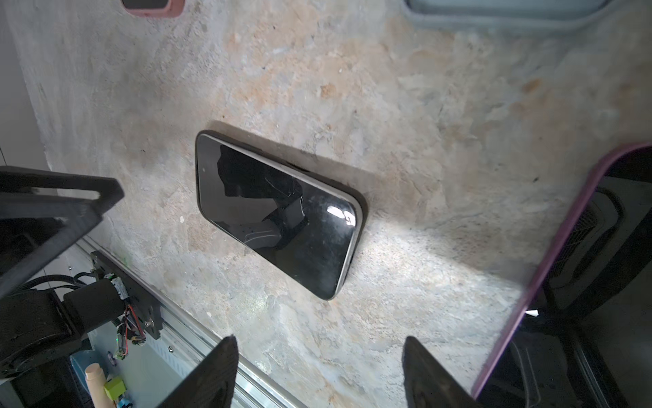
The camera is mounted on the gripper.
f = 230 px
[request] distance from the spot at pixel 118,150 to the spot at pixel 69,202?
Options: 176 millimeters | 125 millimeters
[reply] 176 millimeters
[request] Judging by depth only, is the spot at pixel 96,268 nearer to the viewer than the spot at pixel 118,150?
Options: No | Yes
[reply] No
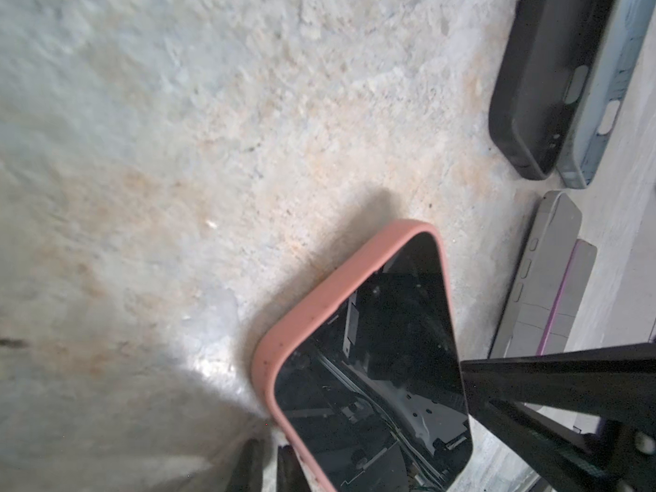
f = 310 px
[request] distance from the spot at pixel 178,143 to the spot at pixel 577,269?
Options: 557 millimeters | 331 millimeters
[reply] 331 millimeters
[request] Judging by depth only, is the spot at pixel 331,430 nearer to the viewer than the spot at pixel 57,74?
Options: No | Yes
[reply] No
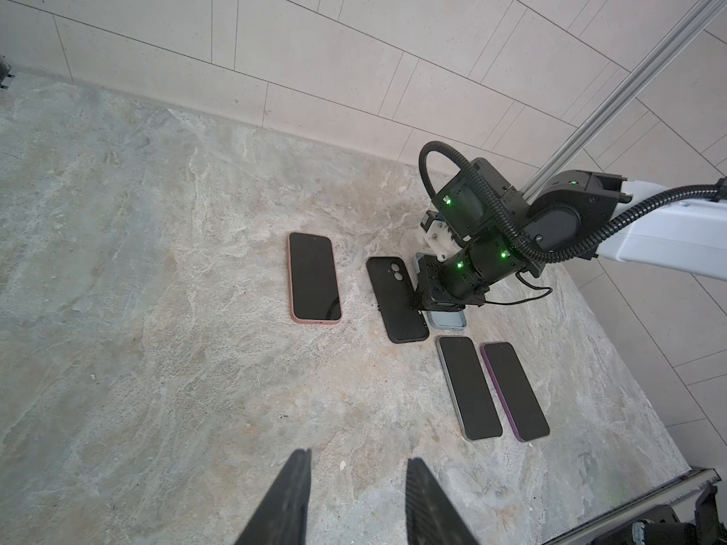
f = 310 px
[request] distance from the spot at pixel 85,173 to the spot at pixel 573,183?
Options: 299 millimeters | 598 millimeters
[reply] 598 millimeters
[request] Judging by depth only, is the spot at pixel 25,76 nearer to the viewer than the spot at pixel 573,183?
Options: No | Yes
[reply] No
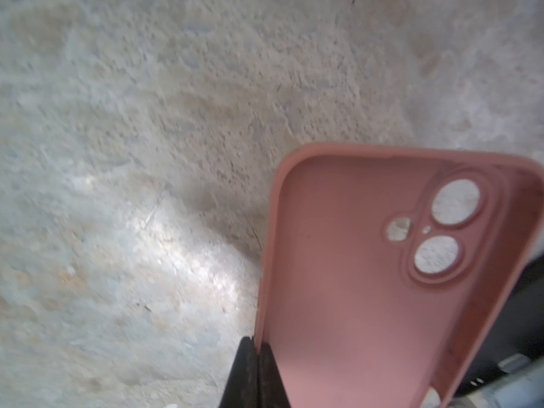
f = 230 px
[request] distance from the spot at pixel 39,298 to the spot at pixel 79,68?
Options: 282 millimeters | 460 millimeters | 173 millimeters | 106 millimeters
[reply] 106 millimeters
